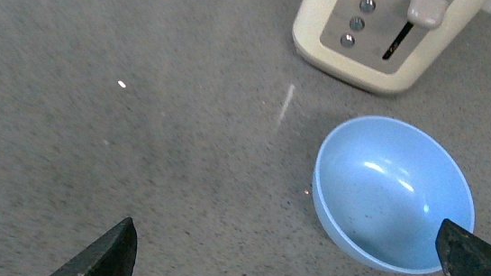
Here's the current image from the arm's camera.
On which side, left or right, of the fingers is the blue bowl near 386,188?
Right for the blue bowl near 386,188.
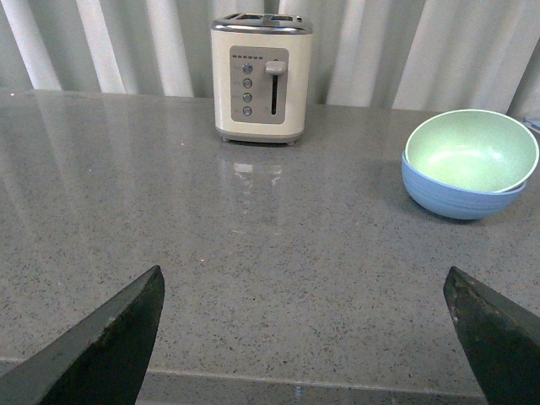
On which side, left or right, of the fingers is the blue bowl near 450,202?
Right for the blue bowl near 450,202.
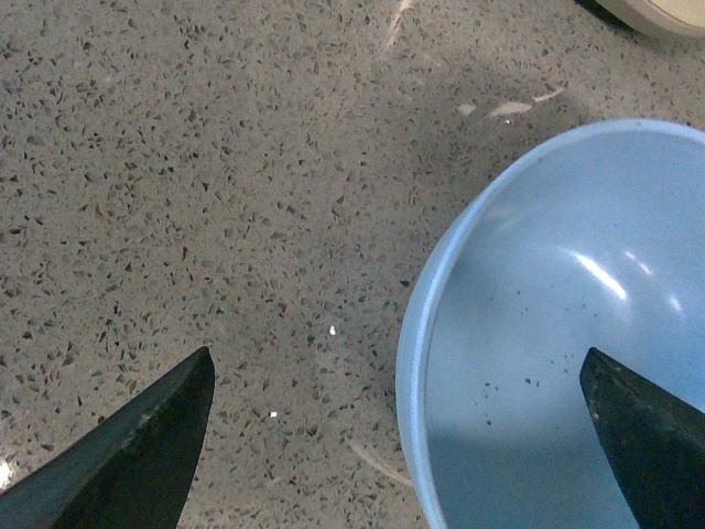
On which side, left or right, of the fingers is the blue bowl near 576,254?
Right for the blue bowl near 576,254.
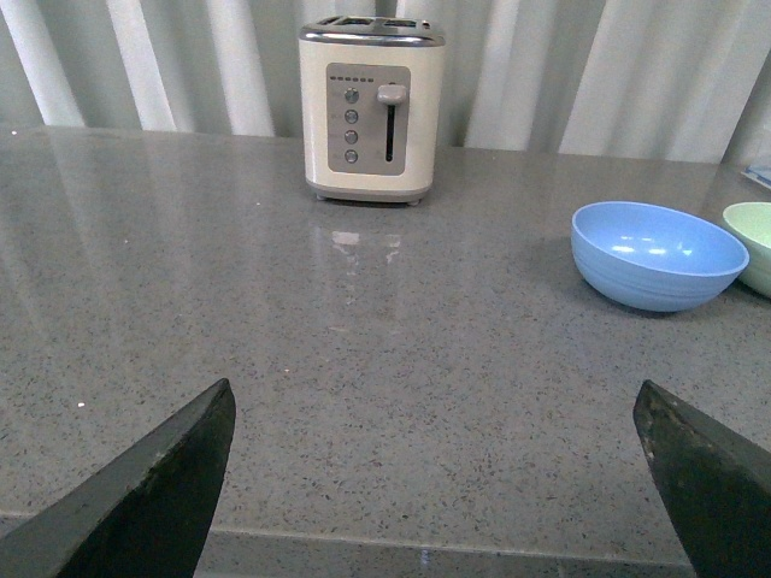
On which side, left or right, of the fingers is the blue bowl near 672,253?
Right for the blue bowl near 672,253.
